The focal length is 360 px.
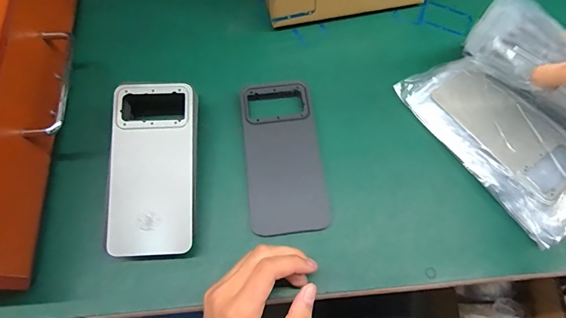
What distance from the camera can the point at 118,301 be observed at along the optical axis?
32.4 centimetres

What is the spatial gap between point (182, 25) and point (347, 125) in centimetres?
22.9

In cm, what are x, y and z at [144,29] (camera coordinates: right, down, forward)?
(-16.2, -15.1, 42.5)

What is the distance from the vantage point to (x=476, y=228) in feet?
1.193

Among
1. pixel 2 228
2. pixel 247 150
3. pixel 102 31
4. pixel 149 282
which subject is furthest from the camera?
pixel 102 31

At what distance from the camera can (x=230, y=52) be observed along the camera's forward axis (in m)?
0.413

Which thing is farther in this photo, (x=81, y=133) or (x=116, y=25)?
(x=116, y=25)

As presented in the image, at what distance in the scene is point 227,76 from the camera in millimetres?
400

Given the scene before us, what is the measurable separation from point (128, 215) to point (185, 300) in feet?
0.301

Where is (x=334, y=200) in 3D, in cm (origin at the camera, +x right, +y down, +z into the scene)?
(5.1, 4.1, 36.1)

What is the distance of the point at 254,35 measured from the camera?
43.1 centimetres

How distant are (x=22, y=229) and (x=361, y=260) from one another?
0.296 metres

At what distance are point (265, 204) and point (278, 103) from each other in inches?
4.30

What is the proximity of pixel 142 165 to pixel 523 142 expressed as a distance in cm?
37.6

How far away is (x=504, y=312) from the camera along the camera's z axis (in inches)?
35.36

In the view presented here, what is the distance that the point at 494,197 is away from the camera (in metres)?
0.368

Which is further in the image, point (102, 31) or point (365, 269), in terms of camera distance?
point (102, 31)

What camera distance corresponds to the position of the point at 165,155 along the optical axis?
335mm

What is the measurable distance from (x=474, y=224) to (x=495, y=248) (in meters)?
0.028

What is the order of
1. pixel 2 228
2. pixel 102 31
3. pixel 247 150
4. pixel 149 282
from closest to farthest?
1. pixel 2 228
2. pixel 149 282
3. pixel 247 150
4. pixel 102 31

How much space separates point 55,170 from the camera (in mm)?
363

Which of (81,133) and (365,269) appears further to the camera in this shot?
(81,133)

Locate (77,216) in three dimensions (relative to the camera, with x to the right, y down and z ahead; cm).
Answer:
(-19.8, 5.5, 35.1)
